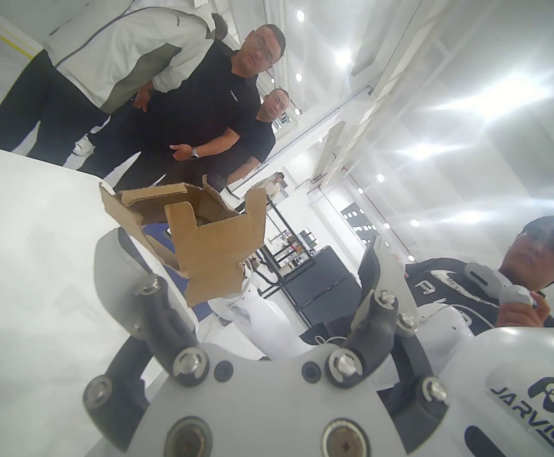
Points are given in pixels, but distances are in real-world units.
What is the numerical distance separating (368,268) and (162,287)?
99mm

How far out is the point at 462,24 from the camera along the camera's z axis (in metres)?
2.817

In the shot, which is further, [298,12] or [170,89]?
[298,12]

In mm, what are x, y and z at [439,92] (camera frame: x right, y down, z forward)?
(3380, -2701, 3828)

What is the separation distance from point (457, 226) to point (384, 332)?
6.697 m

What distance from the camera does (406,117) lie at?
15.331ft

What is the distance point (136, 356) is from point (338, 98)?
6.244 metres

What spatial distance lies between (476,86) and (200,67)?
4.832 metres

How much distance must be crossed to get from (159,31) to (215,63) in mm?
372

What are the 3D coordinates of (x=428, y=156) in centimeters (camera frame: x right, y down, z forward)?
(373.6, -170.6, 467.5)

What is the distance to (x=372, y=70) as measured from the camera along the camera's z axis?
467.8cm

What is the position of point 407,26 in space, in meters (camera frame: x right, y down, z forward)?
(2.589, -3.787, 3.484)

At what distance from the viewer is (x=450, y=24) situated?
295.5cm

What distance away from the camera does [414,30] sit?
131.17 inches

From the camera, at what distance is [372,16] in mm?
3472

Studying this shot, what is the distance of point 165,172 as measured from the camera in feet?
4.150

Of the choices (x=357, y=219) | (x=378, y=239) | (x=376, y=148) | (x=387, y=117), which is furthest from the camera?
(x=357, y=219)

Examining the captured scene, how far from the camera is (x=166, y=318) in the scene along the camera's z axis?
0.226ft

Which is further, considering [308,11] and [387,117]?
[387,117]

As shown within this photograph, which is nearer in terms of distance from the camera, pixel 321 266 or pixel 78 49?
pixel 78 49

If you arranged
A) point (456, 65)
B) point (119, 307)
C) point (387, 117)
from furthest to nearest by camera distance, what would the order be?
point (387, 117), point (456, 65), point (119, 307)

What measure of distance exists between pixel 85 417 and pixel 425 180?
651.9cm

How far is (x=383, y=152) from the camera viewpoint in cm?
575.4
